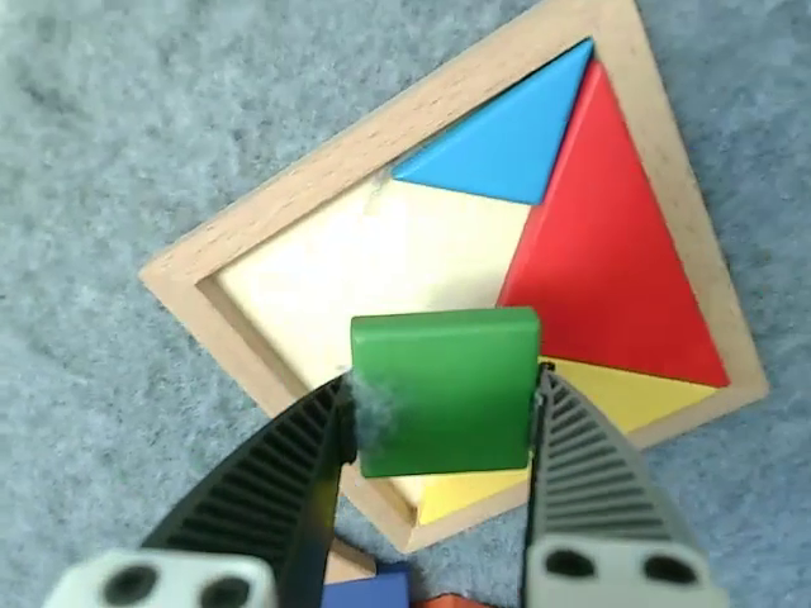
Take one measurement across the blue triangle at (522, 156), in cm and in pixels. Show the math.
True size: about 2.3 cm
Edges: (487, 102), (544, 189)
Apparent size = sqrt((544 - 487)^2 + (189 - 102)^2) = 104 px
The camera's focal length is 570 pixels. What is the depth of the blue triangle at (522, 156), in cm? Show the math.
Distance = focal length * true size / apparent size = 570 * 2.3 / 104 = 12.6 cm
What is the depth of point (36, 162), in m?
0.131
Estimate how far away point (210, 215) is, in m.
0.137
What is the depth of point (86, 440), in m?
0.168
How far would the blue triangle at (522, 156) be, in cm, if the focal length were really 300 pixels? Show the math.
Distance = focal length * true size / apparent size = 300 * 2.3 / 104 = 6.6 cm
